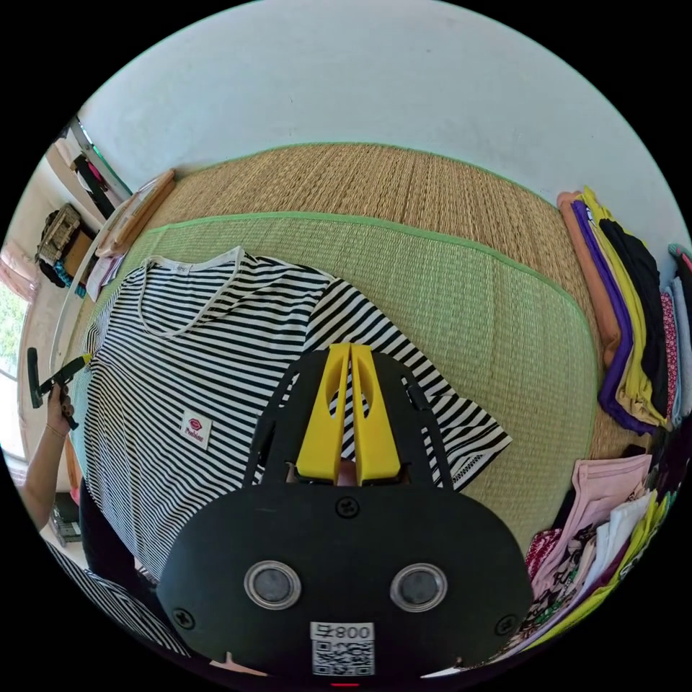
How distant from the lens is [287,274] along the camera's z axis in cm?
21.1

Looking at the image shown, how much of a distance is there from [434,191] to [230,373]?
374 mm

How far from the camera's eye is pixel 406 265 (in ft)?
0.674

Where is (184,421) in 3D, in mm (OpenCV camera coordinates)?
(-190, 81, 183)

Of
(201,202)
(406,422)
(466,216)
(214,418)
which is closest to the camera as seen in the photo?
(406,422)

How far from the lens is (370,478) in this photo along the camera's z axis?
0.193 ft

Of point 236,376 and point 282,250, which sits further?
point 282,250

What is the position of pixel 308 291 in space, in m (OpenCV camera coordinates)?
(-0.038, -0.062, 0.202)

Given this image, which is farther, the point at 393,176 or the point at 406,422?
the point at 393,176

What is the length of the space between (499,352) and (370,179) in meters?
0.306

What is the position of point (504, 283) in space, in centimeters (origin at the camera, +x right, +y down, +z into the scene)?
(18.6, -8.0, 18.7)

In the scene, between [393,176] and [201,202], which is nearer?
[393,176]

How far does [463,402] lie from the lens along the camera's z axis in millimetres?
156

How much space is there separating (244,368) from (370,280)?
6.33 inches

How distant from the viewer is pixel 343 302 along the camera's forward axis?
0.634 feet

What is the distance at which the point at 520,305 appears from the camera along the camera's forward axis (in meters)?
0.179

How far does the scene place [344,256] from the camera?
21.6 cm

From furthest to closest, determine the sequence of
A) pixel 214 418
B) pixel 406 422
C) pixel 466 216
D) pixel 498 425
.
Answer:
pixel 466 216, pixel 214 418, pixel 498 425, pixel 406 422

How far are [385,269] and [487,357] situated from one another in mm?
139

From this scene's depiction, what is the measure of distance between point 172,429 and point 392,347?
0.274 m

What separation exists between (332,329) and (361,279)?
65mm

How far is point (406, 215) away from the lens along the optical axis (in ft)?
0.741

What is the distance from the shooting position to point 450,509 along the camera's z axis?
0.042 meters
